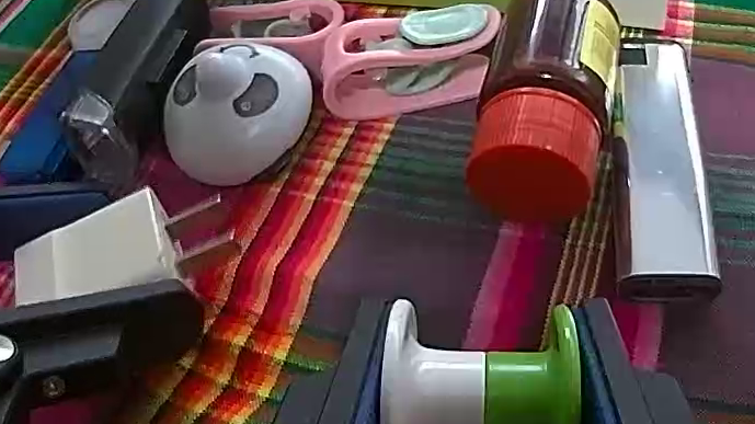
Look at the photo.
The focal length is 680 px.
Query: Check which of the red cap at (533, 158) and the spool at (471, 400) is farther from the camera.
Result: the red cap
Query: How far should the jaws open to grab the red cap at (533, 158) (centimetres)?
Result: 2.6 cm
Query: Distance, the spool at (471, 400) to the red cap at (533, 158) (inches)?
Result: 2.1 in
